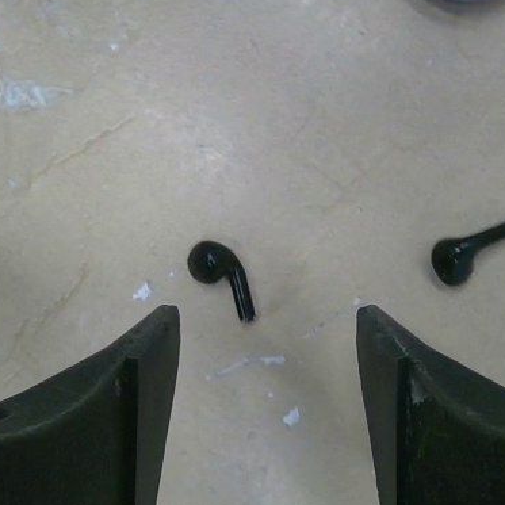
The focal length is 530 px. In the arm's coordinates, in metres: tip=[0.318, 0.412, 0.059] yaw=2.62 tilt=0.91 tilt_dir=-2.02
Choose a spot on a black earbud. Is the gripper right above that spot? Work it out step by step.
Black earbud: pixel (213, 260)
Going straight down, the gripper lands at: (280, 305)
Offset right in the picture ≈ -0.022 m
Offset up in the picture ≈ 0.016 m
Picture right, in the arm's axes = (cos(yaw), sin(yaw)) = (cos(2.62), sin(2.62)) = (-0.867, 0.498)
Picture up, in the arm's axes = (-sin(yaw), cos(yaw)) = (-0.498, -0.867)
Move = offset right × picture right + offset up × picture up = -0.022 × (-0.867, 0.498) + 0.016 × (-0.498, -0.867) = (0.011, -0.025) m
New position = tip + move = (0.318, 0.412) + (0.011, -0.025) = (0.329, 0.387) m
Length of the move = √(0.011² + (-0.025)²) = 0.027 m
Lined up (within 0.02 m)? 0.027 ≥ 0.02, so no
